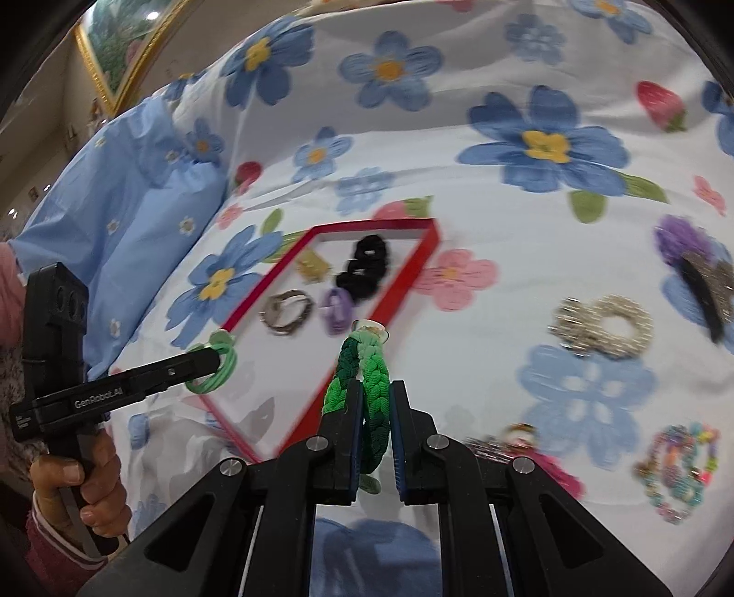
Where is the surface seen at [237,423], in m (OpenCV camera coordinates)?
(-0.135, 0.109, 0.245)

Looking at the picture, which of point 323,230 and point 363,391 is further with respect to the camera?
point 323,230

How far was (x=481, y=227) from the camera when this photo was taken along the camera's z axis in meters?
0.28

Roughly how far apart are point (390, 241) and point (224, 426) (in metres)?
0.28

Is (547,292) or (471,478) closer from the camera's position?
(471,478)

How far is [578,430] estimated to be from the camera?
0.444 feet

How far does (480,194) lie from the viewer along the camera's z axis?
313 mm

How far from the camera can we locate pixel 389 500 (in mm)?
151

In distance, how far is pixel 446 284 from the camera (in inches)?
10.19

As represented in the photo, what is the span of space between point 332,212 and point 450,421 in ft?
1.27

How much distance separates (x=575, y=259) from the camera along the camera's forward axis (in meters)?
0.21

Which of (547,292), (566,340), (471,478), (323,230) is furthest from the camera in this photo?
(323,230)

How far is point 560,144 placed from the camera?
305 mm

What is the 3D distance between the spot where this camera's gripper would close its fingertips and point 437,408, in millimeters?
79

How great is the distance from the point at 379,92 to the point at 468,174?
0.777ft

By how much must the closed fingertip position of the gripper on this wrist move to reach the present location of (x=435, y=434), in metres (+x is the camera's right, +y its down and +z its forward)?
(0.020, 0.004, -0.041)

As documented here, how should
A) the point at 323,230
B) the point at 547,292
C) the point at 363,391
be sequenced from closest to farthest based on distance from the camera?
the point at 363,391 → the point at 547,292 → the point at 323,230

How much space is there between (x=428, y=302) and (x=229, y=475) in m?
0.22

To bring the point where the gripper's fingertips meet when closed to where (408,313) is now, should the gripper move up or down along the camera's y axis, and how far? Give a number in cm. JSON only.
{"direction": "up", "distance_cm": 3.8}

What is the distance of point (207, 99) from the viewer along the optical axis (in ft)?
1.53

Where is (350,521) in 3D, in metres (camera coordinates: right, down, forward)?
(-0.013, 0.119, 0.132)

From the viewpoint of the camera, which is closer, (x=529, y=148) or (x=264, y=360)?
(x=264, y=360)

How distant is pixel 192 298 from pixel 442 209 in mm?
463

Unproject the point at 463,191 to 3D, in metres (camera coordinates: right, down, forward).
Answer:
(0.117, -0.160, 0.329)

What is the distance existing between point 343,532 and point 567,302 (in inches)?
9.05

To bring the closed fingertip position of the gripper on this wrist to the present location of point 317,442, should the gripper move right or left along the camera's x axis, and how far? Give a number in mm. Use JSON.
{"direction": "left", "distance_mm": 18}

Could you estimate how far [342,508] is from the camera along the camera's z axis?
0.15 metres
